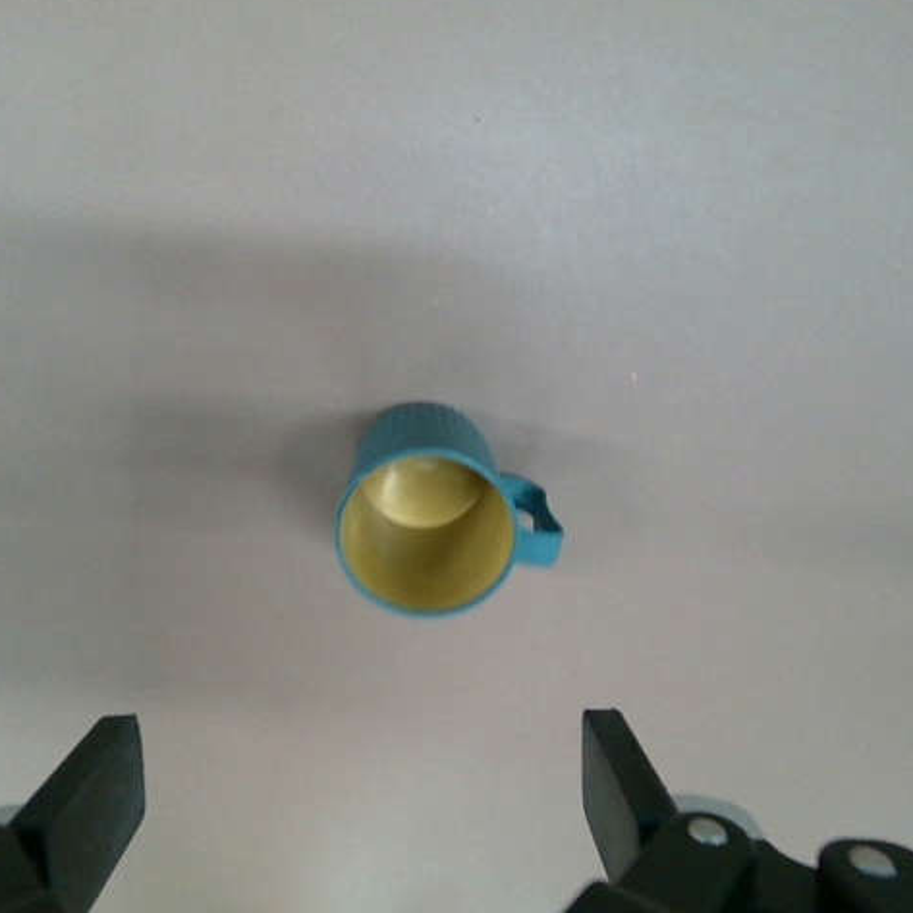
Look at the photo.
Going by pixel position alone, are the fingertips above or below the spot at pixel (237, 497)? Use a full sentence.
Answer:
The fingertips appear below the spot at pixel (237, 497) in the picture.
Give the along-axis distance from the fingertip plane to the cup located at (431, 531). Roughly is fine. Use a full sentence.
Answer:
The remaining forward travel before the fingers are even with the cup located at (431, 531) is 25 centimetres.
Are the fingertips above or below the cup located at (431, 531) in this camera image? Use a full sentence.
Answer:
In the camera image, the fingertips are below the cup located at (431, 531).
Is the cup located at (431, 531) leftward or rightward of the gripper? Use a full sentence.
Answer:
The cup located at (431, 531) lies to the gripper's right.
